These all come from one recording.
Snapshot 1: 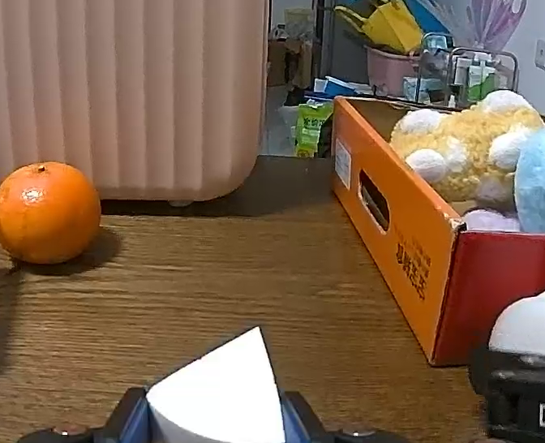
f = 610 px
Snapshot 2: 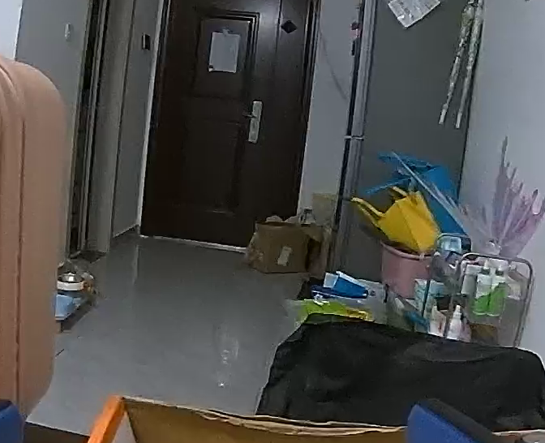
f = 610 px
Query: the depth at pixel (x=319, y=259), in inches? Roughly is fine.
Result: The z-distance from the camera to pixel (x=319, y=259) is 153 inches.
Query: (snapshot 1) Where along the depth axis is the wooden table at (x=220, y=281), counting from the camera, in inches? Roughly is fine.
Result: The camera sees the wooden table at (x=220, y=281) at a depth of 13 inches.
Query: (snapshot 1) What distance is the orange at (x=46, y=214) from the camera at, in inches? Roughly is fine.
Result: The camera is separated from the orange at (x=46, y=214) by 12 inches.
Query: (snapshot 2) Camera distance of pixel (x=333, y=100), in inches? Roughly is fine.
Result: In camera coordinates, pixel (x=333, y=100) has a depth of 175 inches.
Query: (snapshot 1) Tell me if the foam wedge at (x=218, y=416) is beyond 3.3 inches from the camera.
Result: yes
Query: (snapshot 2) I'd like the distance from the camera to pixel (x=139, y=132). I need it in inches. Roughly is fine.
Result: The image puts pixel (x=139, y=132) at a depth of 170 inches.
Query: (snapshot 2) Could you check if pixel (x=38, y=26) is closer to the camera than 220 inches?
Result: yes
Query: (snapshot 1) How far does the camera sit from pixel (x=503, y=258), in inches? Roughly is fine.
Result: Seen from the camera, pixel (x=503, y=258) lies at a depth of 10 inches.
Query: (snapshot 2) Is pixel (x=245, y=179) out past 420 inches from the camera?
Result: no
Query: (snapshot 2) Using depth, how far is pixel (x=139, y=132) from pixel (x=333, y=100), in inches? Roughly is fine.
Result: Between pixel (x=139, y=132) and pixel (x=333, y=100), the distance is 57 inches.
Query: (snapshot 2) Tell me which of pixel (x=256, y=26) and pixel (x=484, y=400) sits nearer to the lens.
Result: Of the two, pixel (x=256, y=26) and pixel (x=484, y=400), the one nearest the camera is pixel (x=484, y=400).
